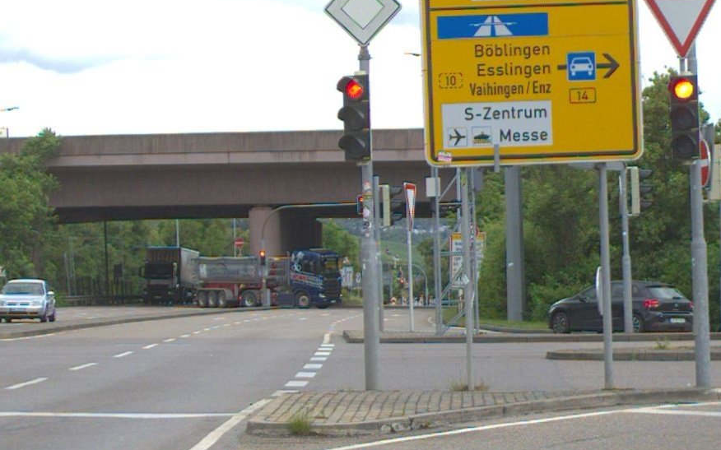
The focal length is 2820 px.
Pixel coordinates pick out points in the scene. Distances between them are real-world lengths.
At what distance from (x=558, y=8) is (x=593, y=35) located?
46 centimetres

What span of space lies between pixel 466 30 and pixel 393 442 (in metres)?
8.10

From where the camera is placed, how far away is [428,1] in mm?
29394

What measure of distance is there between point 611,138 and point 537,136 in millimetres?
781

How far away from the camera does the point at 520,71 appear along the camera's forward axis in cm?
2937

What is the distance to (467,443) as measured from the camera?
22.4m

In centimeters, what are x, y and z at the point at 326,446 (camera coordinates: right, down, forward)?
(-26, 170, 2183)

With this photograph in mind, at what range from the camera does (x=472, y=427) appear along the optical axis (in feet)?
78.4

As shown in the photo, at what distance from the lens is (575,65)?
96.1 feet

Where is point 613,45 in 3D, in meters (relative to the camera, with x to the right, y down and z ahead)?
(2.63, -1.85, 29.33)

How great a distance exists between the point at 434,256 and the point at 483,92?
32819 mm

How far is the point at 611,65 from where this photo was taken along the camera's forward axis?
2928 cm

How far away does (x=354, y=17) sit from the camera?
1165 inches

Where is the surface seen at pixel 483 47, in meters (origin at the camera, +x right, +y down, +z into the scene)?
(1.28, -1.84, 29.35)

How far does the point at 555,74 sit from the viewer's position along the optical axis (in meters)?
29.3

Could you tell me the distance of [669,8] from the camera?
1170 inches
